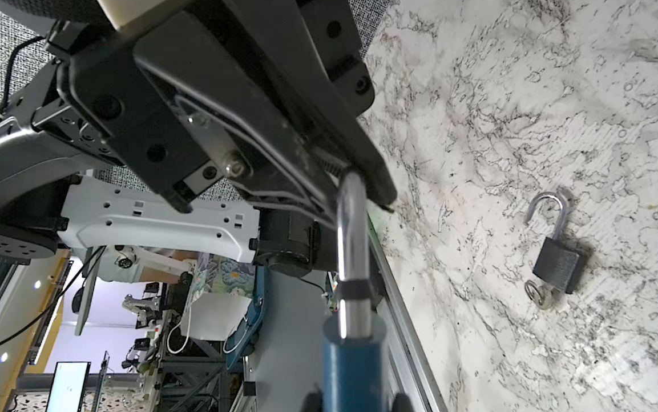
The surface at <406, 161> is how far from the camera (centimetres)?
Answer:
47.9 cm from the camera.
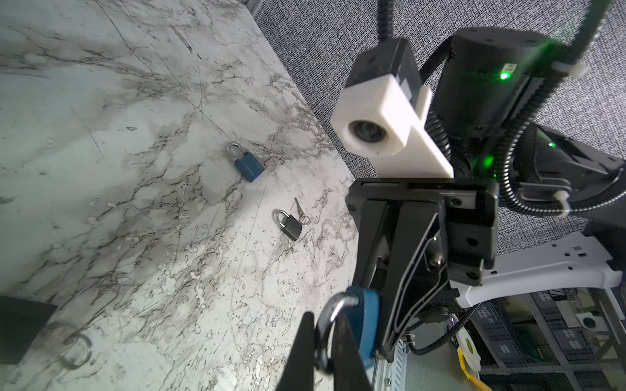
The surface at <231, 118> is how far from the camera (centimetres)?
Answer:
36.6 cm from the camera.
